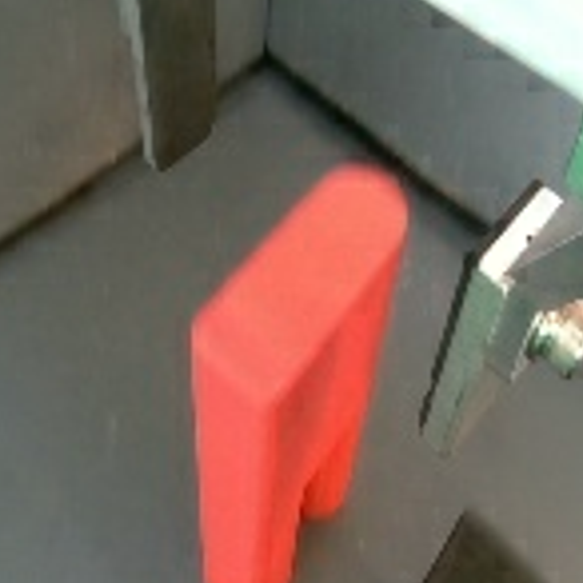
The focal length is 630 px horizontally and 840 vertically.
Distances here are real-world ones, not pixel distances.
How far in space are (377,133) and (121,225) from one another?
0.134 m

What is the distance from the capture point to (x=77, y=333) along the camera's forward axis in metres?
0.259

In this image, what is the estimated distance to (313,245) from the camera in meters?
0.152

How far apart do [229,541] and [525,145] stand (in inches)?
8.07

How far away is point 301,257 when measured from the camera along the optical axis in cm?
14.9

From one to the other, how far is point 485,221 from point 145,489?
0.598ft

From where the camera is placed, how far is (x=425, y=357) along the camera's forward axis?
0.267m

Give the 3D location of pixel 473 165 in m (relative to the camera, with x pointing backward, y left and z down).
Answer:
(-0.307, -0.086, -0.044)

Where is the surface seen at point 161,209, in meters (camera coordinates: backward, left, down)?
(-0.301, 0.062, -0.029)

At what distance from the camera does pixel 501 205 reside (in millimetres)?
299

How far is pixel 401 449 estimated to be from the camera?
0.242 metres

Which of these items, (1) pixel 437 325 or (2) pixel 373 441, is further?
(1) pixel 437 325

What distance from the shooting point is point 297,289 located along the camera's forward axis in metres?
0.144

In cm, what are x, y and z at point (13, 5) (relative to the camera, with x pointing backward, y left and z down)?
(-28.0, 12.3, -9.4)

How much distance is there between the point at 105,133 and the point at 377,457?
0.175m

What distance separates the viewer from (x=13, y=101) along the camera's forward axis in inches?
11.01

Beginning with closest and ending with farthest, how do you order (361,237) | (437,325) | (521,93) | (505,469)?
(361,237) → (505,469) → (437,325) → (521,93)

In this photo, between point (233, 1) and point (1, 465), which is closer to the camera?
point (1, 465)

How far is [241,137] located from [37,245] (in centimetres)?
11.2

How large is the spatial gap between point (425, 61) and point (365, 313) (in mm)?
194

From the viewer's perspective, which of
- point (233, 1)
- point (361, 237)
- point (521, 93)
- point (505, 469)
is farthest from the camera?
point (233, 1)

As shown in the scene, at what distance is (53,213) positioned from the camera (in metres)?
0.294

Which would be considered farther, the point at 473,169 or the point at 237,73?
the point at 237,73
